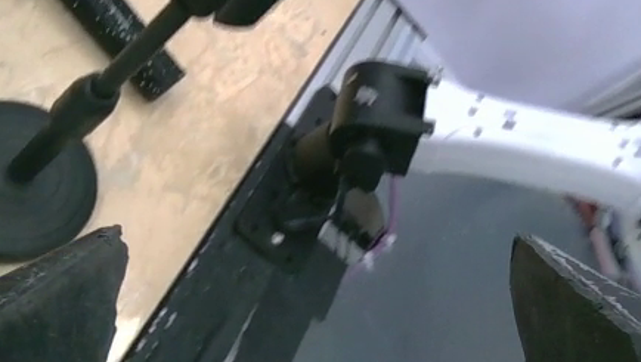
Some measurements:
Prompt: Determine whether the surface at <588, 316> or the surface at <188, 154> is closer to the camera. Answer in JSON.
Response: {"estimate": "surface at <588, 316>"}

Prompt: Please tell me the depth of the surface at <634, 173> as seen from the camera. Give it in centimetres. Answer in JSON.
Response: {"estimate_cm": 45.0}

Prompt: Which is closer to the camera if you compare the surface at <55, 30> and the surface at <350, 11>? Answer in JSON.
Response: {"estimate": "surface at <55, 30>"}

